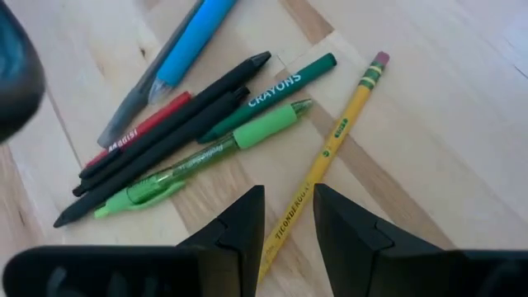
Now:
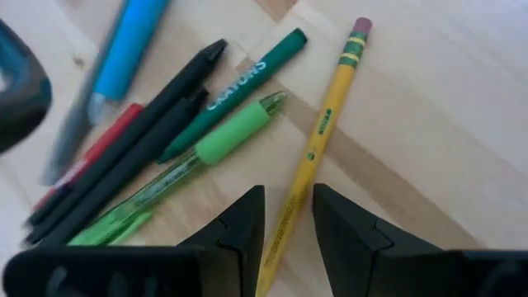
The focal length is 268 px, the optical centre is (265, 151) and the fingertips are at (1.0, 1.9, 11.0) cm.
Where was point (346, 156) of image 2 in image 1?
[354, 158]
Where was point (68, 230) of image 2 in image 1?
[111, 188]
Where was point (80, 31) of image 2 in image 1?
[148, 28]
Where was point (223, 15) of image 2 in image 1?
[271, 32]
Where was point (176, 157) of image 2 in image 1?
[213, 139]
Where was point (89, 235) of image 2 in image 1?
[130, 194]
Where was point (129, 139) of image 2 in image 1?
[177, 119]
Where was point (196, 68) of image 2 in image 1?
[243, 71]
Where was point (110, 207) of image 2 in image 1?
[151, 173]
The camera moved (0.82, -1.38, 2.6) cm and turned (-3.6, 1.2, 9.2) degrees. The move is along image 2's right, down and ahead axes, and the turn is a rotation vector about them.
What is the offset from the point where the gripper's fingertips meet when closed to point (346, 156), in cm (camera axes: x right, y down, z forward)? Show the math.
Match in image 1: (354, 158)
Lens distortion: small
Without the rotation = (354, 158) rotated by (3.6, -1.2, -9.2) degrees = (347, 127)
Shift in y = 127 - 156 = -29 px
Pixels from centre = 127 - 151 = -24 px
Depth = (focal length * move down - pixels from centre * move ahead) / shift = (268 * (-1.38) - (-24) * 2.6) / (-29) = (-369.84 - (-62.4)) / (-29) = -307.44 / (-29) = 10.6 cm
Right of the camera = (x - centre x) * depth / focal length = (346 - 265) * 10.6 / 268 = 3.2 cm
Down from the camera = (y - centre y) * depth / focal length = (156 - 151) * 10.6 / 268 = 0.2 cm
From the fingertips = (right, down, depth) - fingertips = (3.2, 0.2, 10.6) - (1.0, 1.9, 11.0) = (2.2, -1.7, -0.4) cm
Between the fingers? maybe
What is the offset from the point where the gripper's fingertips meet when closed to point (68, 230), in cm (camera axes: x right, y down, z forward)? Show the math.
Match in image 1: (111, 188)
Lens distortion: small
Without the rotation = (111, 188) rotated by (3.6, -1.2, -9.2) degrees = (112, 196)
Shift in x = 112 - 68 = 44 px
Pixels from centre = 112 - 265 = -153 px
Depth = (focal length * move right - pixels from centre * move ahead) / shift = (268 * 0.82 - (-153) * 2.6) / 44 = (219.76 - (-397.8)) / 44 = 617.56 / 44 = 14.0 cm
Right of the camera = (x - centre x) * depth / focal length = (68 - 265) * 14.0 / 268 = -10.3 cm
Down from the camera = (y - centre y) * depth / focal length = (230 - 151) * 14.0 / 268 = 4.1 cm
From the fingertips = (right, down, depth) - fingertips = (-10.3, 4.1, 14.0) - (1.0, 1.9, 11.0) = (-11.3, 2.2, 3.0) cm
Between the fingers? no
